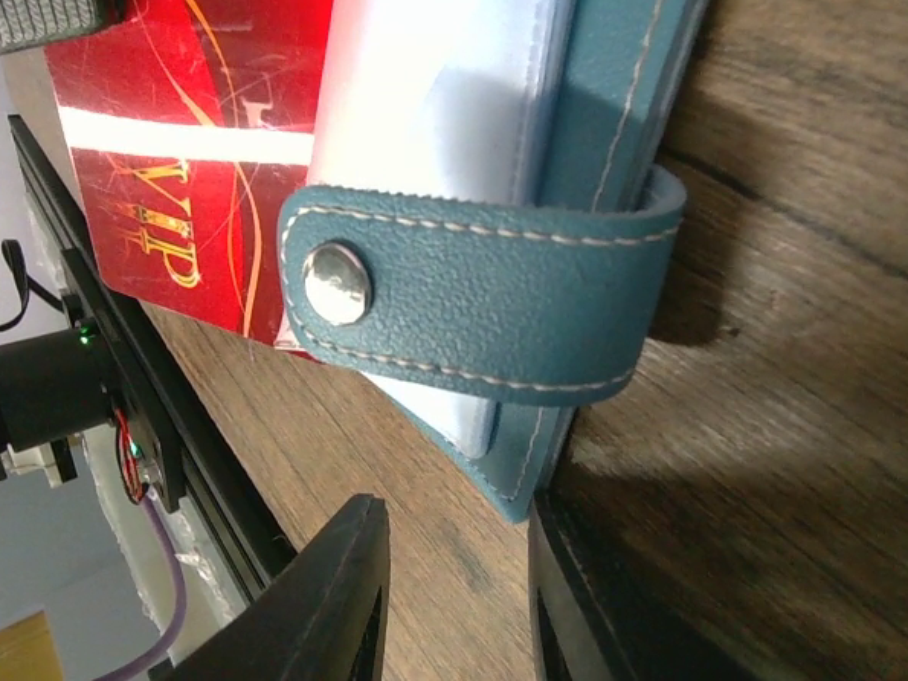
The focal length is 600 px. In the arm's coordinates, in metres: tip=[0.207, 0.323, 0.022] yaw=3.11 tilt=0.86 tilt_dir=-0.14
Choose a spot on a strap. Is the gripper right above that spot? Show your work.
Strap: at (482, 309)
Going straight down, the gripper lands at: (492, 510)
Offset right in the image ≈ 0.017 m
Offset up in the image ≈ 0.045 m
Image right, in the arm's axes = (cos(yaw), sin(yaw)) = (cos(3.11), sin(3.11)) = (-1.000, 0.032)
Image up, in the arm's axes = (-sin(yaw), cos(yaw)) = (-0.032, -1.000)
Move = offset right · image right + offset up · image up = 0.017 · (-1.000, 0.032) + 0.045 · (-0.032, -1.000) = (-0.018, -0.044) m
New position = tip + move = (0.207, 0.323) + (-0.018, -0.044) = (0.189, 0.279) m
Distance to move = √((-0.018)² + (-0.044)²) = 0.048 m
Lined up (within 0.02 m)? 0.048 ≥ 0.02, so no
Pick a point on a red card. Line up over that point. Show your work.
Red card: at (179, 116)
Going straight down, the gripper lands at: (492, 510)
Offset right in the image ≈ -0.050 m
Offset up in the image ≈ 0.061 m
Image right, in the arm's axes = (cos(yaw), sin(yaw)) = (cos(3.11), sin(3.11)) = (-1.000, 0.032)
Image up, in the arm's axes = (-sin(yaw), cos(yaw)) = (-0.032, -1.000)
Move = offset right · image right + offset up · image up = -0.050 · (-1.000, 0.032) + 0.061 · (-0.032, -1.000) = (0.048, -0.063) m
New position = tip + move = (0.207, 0.323) + (0.048, -0.063) = (0.255, 0.260) m
Distance to move = √(0.048² + (-0.063)²) = 0.079 m
Lined up already (within 0.02 m)? 0.079 ≥ 0.02, so no
